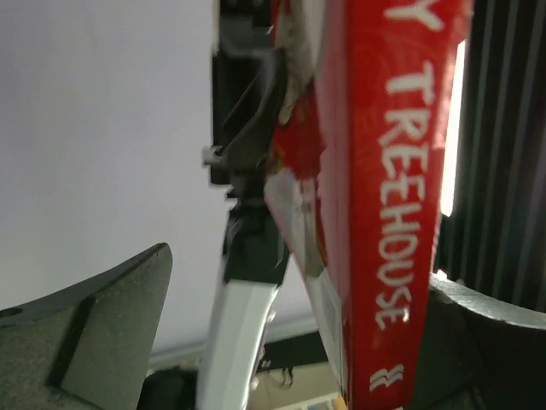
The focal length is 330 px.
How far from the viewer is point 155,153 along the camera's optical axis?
1.911 feet

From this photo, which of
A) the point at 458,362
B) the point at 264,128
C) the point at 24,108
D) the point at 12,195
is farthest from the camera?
the point at 12,195

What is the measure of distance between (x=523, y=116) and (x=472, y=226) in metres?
0.80

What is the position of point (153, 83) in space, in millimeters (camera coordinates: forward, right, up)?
(539, -198, 203)

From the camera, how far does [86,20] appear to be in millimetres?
489

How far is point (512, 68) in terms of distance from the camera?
66.25 inches

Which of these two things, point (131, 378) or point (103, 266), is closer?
point (131, 378)

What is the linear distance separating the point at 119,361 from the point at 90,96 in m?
0.54

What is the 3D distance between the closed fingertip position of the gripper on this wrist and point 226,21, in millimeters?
182

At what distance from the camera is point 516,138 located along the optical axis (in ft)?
5.74

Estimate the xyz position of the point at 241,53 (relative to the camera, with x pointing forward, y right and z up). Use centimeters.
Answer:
(22.6, -2.3, 10.6)

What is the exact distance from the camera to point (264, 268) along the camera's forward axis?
30.4cm

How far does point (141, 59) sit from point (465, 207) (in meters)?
2.31

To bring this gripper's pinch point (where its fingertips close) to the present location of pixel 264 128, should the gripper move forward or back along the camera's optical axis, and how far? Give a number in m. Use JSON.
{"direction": "forward", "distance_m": 0.038}

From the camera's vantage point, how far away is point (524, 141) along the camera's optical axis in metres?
1.72

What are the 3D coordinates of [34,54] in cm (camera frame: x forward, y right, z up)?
(49.0, -35.8, 22.9)

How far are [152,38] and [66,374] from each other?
55.5 centimetres

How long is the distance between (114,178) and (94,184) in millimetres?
37

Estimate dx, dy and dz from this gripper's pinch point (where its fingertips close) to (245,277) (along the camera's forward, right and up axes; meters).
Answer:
(0.157, -0.025, -0.044)

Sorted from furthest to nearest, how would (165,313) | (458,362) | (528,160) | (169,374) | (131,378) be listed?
(528,160), (165,313), (169,374), (131,378), (458,362)

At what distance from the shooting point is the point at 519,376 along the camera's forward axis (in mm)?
60

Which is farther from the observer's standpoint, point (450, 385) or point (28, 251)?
point (28, 251)

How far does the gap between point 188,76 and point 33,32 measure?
22.3cm

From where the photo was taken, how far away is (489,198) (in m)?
2.02

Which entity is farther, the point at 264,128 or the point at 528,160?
the point at 528,160

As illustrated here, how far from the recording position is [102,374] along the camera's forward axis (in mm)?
87

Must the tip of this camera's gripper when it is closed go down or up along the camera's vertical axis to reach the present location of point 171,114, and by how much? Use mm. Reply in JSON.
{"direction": "up", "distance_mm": 179}
